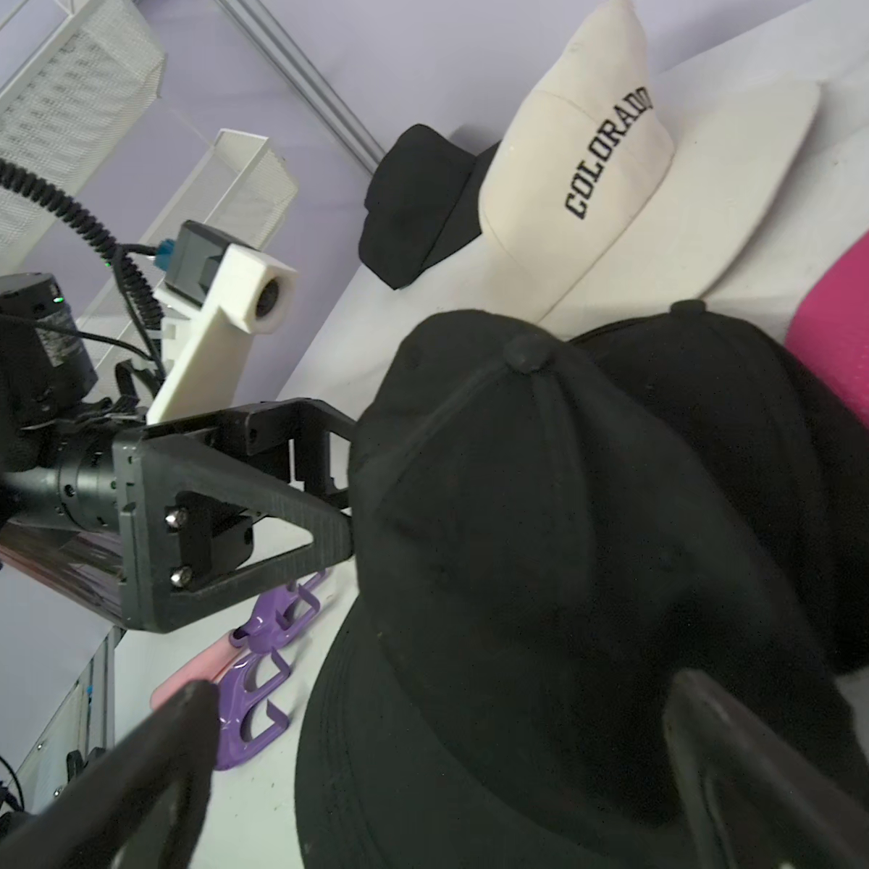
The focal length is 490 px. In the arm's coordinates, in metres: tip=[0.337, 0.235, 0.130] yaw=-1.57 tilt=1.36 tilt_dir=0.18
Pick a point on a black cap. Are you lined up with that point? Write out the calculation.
Black cap: pixel (565, 565)
Where the gripper would land if lowered vertically: (678, 819)
Gap right in the picture ≈ 0.017 m (measured parallel to the ground, though from here the point appears left of the landing spot)
Gap up in the picture ≈ 0.035 m
Picture right, in the arm's axes = (cos(yaw), sin(yaw)) = (cos(-1.57), sin(-1.57)) = (0.001, -1.000)
Picture up, in the arm's axes = (-sin(yaw), cos(yaw)) = (1.000, 0.001)
Move = gap right × picture right + gap up × picture up = 0.017 × (0.001, -1.000) + 0.035 × (1.000, 0.001) = (0.035, -0.017) m
Goal = tip + move = (0.337, 0.235) + (0.035, -0.017) = (0.372, 0.218) m
Length of the move = √(0.035² + (-0.017)²) = 0.039 m
Lined up (within 0.02 m)? 0.039 ≥ 0.02, so no
